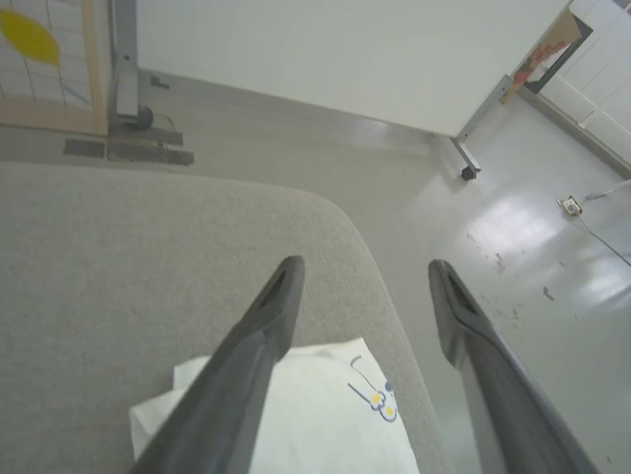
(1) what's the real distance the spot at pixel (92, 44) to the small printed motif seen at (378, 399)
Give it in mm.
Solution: 731
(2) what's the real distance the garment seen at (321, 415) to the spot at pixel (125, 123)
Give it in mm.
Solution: 807
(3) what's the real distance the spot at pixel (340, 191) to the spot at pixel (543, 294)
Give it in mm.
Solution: 747
